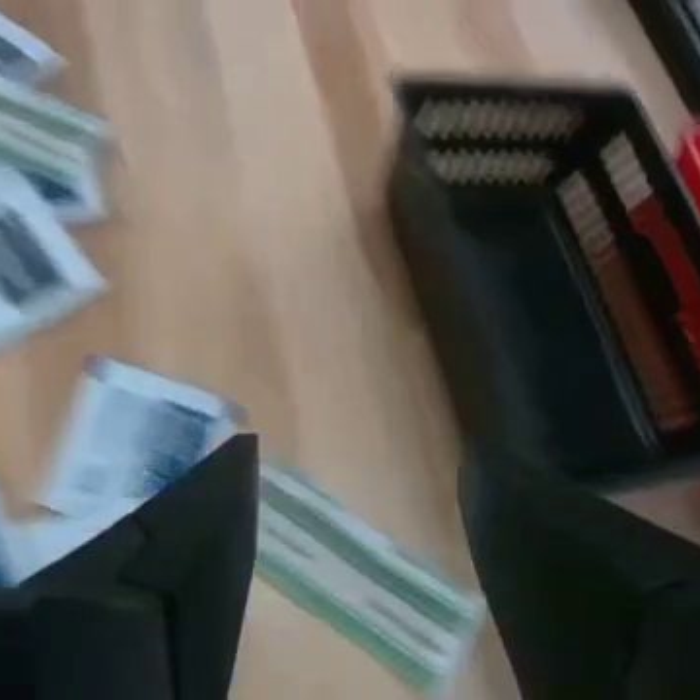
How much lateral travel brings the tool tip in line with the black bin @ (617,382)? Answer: That's 121 millimetres right.
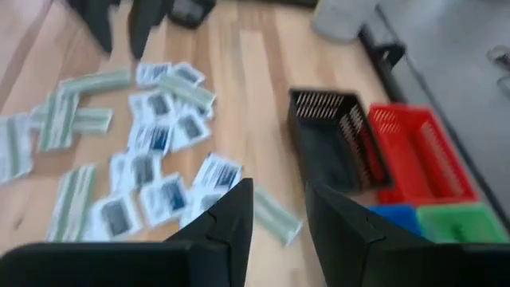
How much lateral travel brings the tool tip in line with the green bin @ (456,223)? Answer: That's 262 millimetres right.
